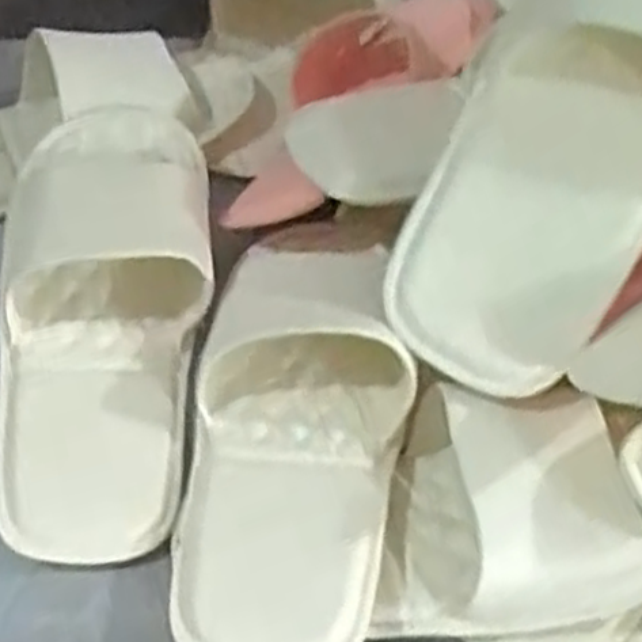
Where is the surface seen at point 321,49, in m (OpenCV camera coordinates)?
(0.000, -0.162, 0.623)

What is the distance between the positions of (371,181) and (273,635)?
8.42 inches

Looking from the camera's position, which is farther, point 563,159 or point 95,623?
point 563,159

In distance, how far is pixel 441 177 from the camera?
46.9cm

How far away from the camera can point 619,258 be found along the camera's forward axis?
458 millimetres

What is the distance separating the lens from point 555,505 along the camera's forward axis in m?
0.438

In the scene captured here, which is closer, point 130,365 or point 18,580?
point 18,580

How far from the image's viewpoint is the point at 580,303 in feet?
1.484

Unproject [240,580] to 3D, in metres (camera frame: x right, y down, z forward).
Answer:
(-0.031, 0.101, 0.423)

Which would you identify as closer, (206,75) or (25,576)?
(25,576)

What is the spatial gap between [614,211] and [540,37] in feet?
0.269

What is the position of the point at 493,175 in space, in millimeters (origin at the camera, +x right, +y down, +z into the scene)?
(76, -64, 470)

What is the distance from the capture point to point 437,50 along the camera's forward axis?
0.573 meters

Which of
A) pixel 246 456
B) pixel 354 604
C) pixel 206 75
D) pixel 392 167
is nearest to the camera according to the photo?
pixel 354 604

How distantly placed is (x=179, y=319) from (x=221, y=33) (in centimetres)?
23.0

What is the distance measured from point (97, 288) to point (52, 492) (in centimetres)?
10.7

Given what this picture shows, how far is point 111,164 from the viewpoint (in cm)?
52.4

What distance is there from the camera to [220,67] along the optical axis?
2.103ft

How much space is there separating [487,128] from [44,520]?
10.00 inches

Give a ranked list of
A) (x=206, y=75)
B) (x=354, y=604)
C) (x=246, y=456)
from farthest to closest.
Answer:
1. (x=206, y=75)
2. (x=246, y=456)
3. (x=354, y=604)

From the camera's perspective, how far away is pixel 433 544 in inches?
18.07

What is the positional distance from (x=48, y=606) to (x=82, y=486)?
50 millimetres

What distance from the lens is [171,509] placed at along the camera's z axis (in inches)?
18.00
